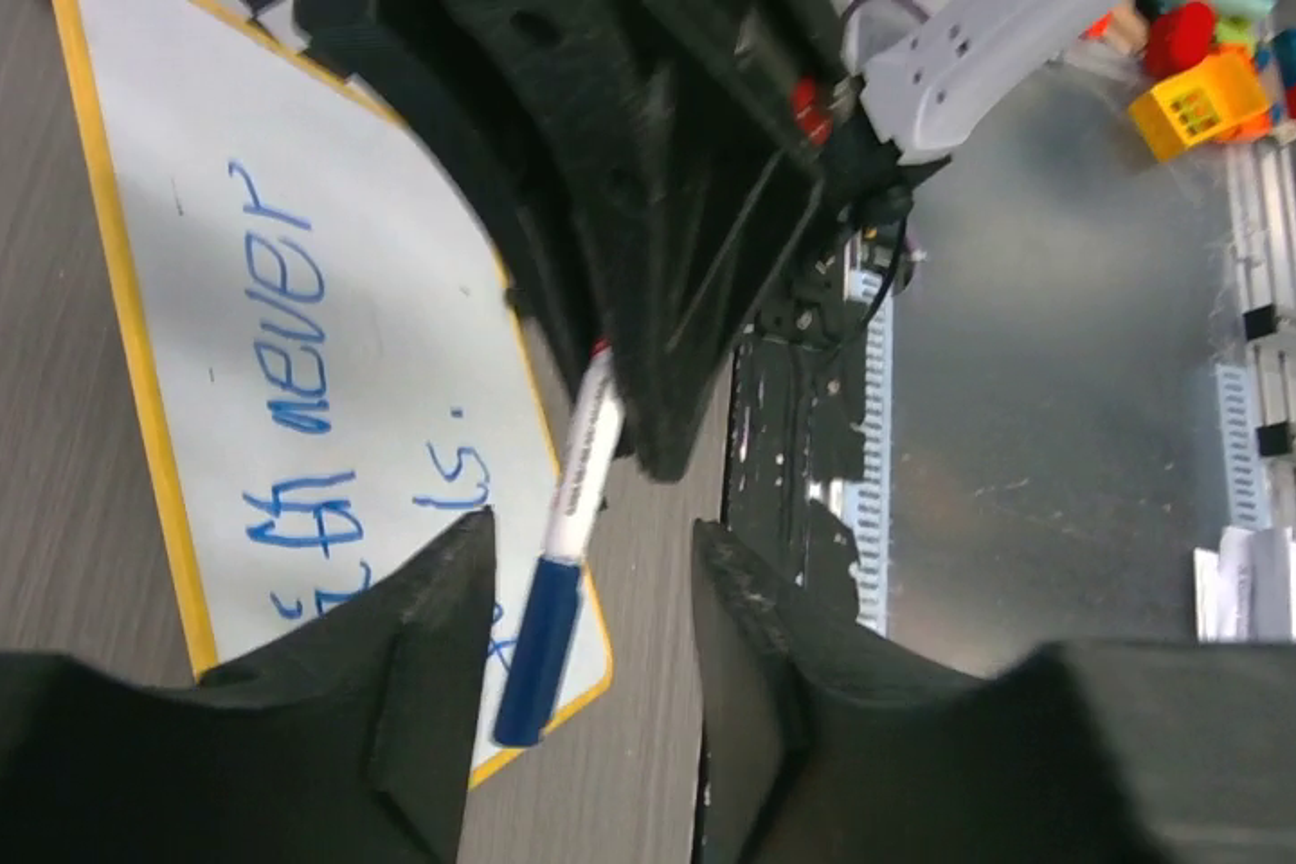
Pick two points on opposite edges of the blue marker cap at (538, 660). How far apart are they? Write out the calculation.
True span ≈ 4.1 cm
Opposite edges: (517, 745), (562, 564)
Span in the image = √((562 − 517)² + (745 − 564)²) = 187 px
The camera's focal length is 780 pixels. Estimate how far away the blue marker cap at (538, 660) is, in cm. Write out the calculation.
Distance = focal length × true span ÷ span in the image = 780 × 4.1 ÷ 187 = 17.1 cm
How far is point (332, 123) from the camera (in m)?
0.39
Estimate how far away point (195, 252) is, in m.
0.28
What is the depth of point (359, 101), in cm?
41.6
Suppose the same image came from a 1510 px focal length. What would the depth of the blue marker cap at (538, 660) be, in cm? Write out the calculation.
Distance = focal length × true span ÷ span in the image = 1510 × 4.1 ÷ 187 = 33.1 cm
